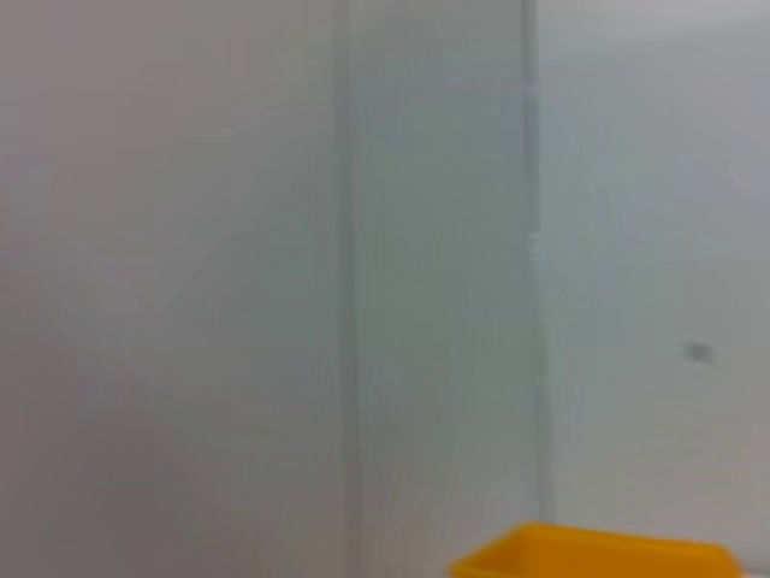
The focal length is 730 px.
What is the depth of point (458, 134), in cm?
85.3
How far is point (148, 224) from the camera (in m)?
0.528
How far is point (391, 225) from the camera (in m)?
0.742
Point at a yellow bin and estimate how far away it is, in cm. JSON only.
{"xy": [538, 550], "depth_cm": 70.7}
